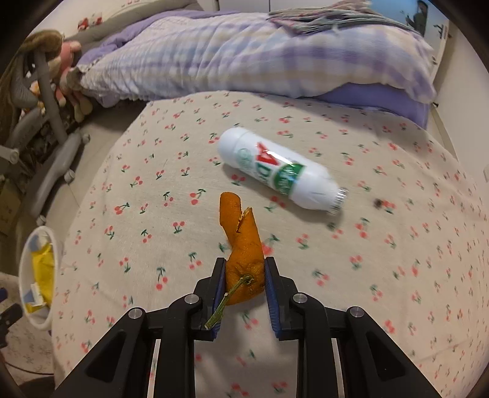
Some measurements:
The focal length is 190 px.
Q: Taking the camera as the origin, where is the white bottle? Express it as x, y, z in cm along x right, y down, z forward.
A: (3.8, -2.7, 13.1)
